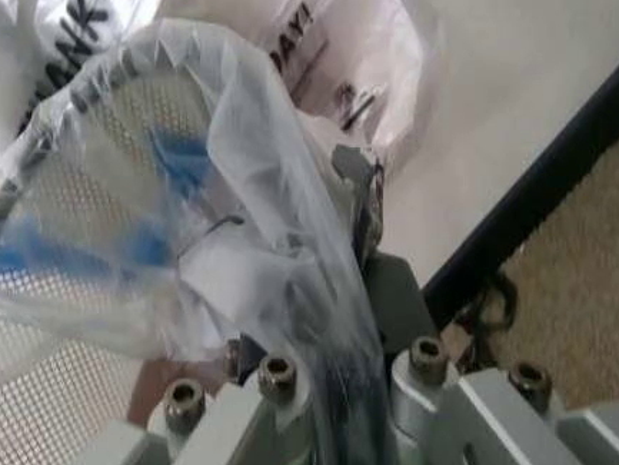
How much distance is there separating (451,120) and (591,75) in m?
0.136

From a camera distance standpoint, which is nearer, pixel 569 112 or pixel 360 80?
pixel 360 80

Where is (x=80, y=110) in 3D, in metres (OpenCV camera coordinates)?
(-0.093, -0.037, 0.182)

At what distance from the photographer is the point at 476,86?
472 millimetres

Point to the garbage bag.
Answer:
(240, 188)

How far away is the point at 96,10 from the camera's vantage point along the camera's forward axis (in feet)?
1.150

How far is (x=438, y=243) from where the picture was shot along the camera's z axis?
536 mm

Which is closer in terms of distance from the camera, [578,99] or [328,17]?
[328,17]

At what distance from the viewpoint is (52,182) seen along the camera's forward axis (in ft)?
0.616

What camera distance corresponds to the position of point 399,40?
0.357 m

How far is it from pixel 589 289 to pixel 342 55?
296 mm

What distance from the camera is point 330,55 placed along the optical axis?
1.249 ft

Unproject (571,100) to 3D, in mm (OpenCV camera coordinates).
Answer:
(258, -98, 489)

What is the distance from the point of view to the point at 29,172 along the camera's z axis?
188 millimetres

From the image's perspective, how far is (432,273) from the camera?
0.550 m

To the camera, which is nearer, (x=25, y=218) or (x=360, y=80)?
(x=25, y=218)

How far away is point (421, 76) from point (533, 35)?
16.8 cm

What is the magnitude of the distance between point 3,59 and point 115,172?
0.244 metres
